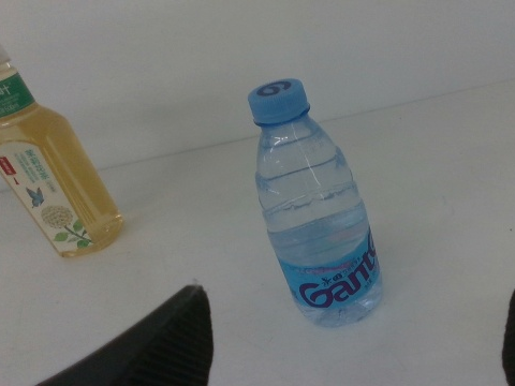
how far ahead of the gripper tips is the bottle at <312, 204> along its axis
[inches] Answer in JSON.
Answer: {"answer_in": 6.4}
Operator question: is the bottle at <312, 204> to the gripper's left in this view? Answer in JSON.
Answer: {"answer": true}
